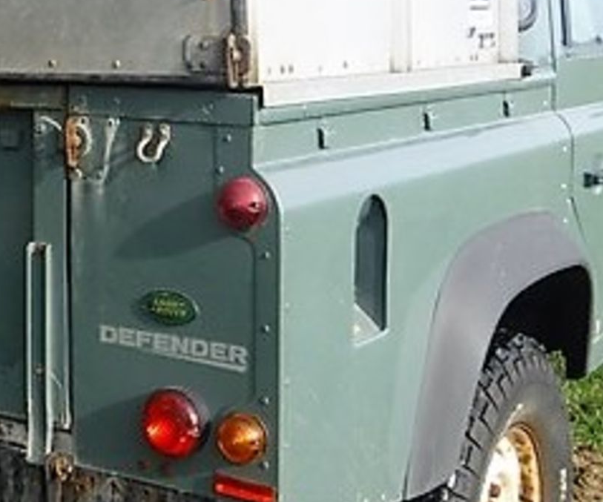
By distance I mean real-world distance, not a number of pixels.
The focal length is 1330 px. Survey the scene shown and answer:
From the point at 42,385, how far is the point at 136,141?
1.80ft

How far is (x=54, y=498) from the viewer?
2.71 meters

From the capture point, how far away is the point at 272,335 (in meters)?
2.40

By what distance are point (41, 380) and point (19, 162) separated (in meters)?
0.45

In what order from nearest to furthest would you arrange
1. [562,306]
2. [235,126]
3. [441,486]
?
[235,126], [441,486], [562,306]

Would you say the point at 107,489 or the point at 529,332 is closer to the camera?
the point at 107,489

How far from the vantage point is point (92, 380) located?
2624 mm

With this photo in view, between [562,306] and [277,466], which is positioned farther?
[562,306]

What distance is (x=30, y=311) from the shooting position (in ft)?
8.74

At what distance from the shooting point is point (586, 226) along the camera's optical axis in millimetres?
3804

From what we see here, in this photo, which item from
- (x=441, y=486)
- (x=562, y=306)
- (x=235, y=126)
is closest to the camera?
(x=235, y=126)

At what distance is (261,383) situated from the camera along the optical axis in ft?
7.94

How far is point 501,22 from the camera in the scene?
11.0ft

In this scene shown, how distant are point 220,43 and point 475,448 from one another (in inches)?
48.7

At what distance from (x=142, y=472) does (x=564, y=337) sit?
164 cm

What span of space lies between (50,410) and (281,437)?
1.74ft

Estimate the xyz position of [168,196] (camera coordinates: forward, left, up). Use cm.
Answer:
(248, 25, 10)

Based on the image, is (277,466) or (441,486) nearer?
(277,466)

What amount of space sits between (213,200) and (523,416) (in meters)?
1.31

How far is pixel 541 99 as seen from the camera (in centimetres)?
366

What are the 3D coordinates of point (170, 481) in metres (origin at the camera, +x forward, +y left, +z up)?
(2.56, 0.25, -0.44)

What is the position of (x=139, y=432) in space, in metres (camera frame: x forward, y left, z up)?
(2.58, 0.31, -0.35)

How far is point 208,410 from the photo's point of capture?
8.15ft
